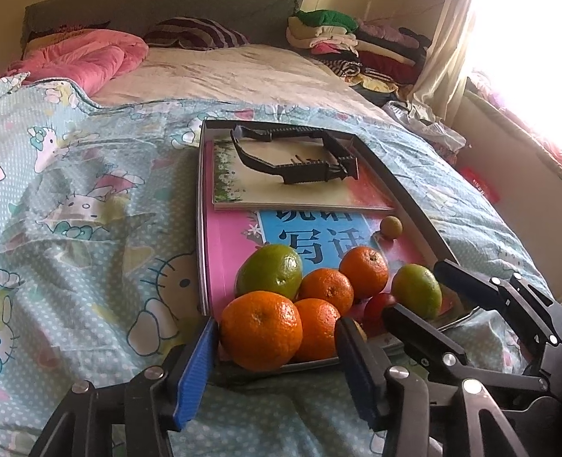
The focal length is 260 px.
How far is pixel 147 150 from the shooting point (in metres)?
0.288

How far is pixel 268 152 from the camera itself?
32.0 centimetres

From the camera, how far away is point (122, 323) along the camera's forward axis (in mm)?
146

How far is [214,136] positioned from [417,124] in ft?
4.527

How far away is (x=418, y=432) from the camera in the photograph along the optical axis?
4.3 centimetres

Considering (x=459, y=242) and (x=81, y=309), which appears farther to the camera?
(x=459, y=242)

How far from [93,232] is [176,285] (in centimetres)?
9.8

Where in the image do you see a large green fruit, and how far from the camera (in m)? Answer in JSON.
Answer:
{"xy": [268, 271], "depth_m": 0.152}

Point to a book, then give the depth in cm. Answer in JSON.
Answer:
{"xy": [264, 193], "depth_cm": 25.7}

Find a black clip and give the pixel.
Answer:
(302, 158)

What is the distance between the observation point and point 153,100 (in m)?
0.427

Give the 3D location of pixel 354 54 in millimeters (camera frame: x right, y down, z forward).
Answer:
(466, -1133, 1381)

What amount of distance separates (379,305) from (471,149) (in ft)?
5.859

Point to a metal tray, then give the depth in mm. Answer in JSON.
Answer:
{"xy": [201, 227], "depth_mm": 183}

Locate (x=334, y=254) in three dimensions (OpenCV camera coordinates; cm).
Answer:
(4.7, 2.2, 22.9)

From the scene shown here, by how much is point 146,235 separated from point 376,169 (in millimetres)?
292

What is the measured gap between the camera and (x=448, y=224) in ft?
1.003

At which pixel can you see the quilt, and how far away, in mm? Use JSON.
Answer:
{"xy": [67, 219], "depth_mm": 188}

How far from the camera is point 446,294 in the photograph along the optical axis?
0.704 feet

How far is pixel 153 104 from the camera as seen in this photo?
1.321 ft

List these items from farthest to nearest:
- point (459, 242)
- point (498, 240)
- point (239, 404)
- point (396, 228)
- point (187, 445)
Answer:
point (498, 240), point (459, 242), point (396, 228), point (239, 404), point (187, 445)
